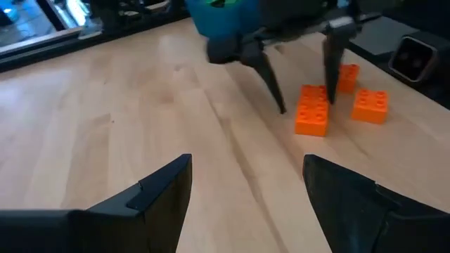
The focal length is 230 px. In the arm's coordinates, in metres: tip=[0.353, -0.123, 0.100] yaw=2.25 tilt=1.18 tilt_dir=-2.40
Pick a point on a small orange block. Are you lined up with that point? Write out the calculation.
Small orange block: at (370, 99)
Going straight down, the gripper lands at: (259, 248)
Gap right in the picture ≈ 0.137 m
Gap up in the picture ≈ 0.135 m
Picture right, in the arm's axes = (cos(yaw), sin(yaw)) = (cos(2.25), sin(2.25)) = (-0.628, 0.778)
Picture up, in the arm's axes = (-sin(yaw), cos(yaw)) = (-0.778, -0.628)
Move = gap right × picture right + gap up × picture up = 0.137 × (-0.628, 0.778) + 0.135 × (-0.778, -0.628) = (-0.191, 0.022) m
Goal = tip + move = (0.353, -0.123) + (-0.191, 0.022) = (0.162, -0.101) m
Length of the move = √((-0.191)² + 0.022²) = 0.192 m
Lined up (within 0.02 m)? 0.192 ≥ 0.02, so no
